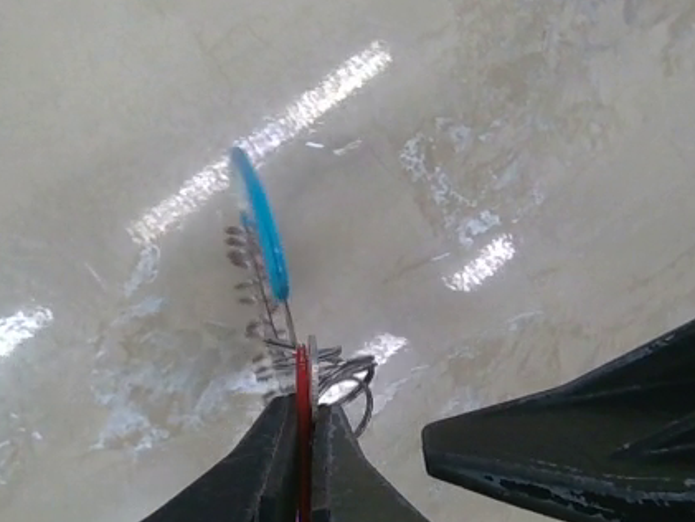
| the red key at (304, 382) → the glossy table at (2, 152) length | 27.0 cm |
| the point at (515, 22) distance to camera | 39.9 cm |
| sensor-to-glossy table at (2, 152) distance | 33.3 cm |
| the red key at (304, 382) depth from viewpoint | 14.0 cm |
| Distance (the point at (80, 521), the point at (342, 177)) | 24.2 cm |
| closest between the point at (654, 504) and the point at (81, 88) | the point at (654, 504) |
| distance from the point at (654, 504) to the point at (81, 88) | 33.7 cm |
